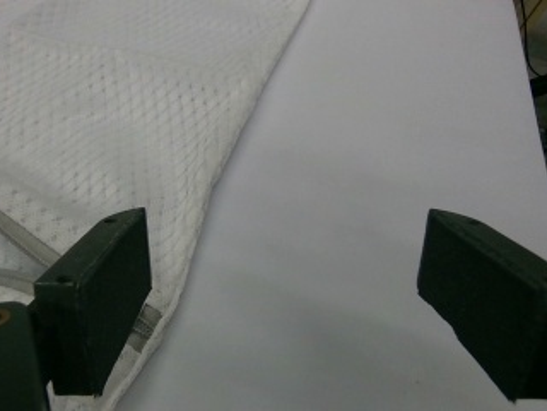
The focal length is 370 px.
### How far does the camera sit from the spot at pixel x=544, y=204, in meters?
0.176 meters.

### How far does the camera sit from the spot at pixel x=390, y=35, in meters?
0.246 meters.

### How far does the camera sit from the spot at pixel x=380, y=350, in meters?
0.129 meters.

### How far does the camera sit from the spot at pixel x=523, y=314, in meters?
0.068 meters.

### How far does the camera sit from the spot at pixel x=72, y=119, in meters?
0.171 meters.

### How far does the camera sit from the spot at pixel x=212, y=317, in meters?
0.128 meters.

